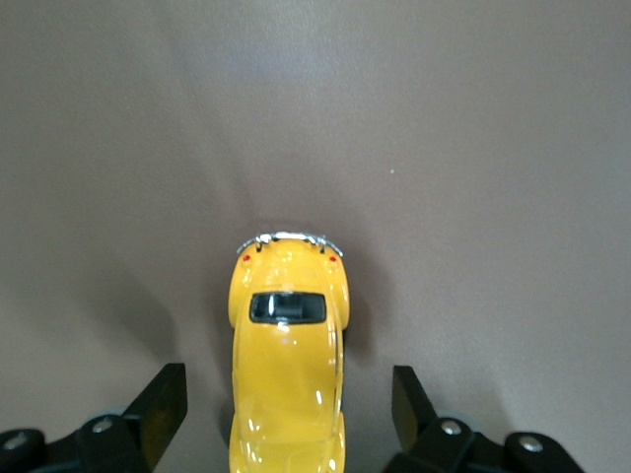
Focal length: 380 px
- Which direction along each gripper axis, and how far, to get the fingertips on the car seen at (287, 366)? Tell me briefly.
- That's 0.000m to the left, 0.019m up and 0.029m back.
